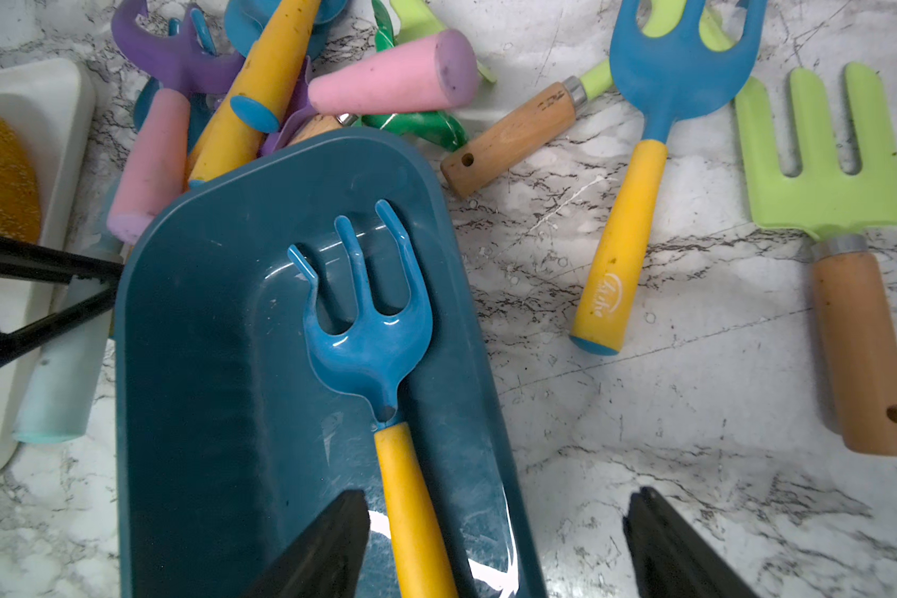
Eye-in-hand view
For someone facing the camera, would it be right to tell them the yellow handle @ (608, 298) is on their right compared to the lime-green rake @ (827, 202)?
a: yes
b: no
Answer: a
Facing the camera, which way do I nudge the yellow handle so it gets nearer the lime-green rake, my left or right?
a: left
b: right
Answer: a
